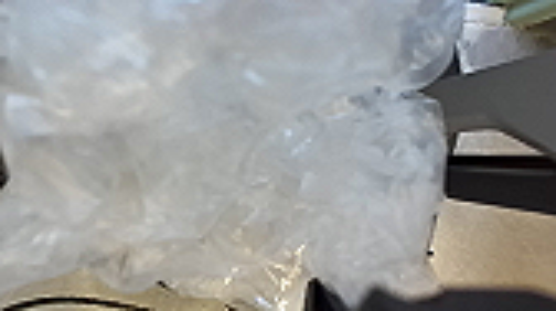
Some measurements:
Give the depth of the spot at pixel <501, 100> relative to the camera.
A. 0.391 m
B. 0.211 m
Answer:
B
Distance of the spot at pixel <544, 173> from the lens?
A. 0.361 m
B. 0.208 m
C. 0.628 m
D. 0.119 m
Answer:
B
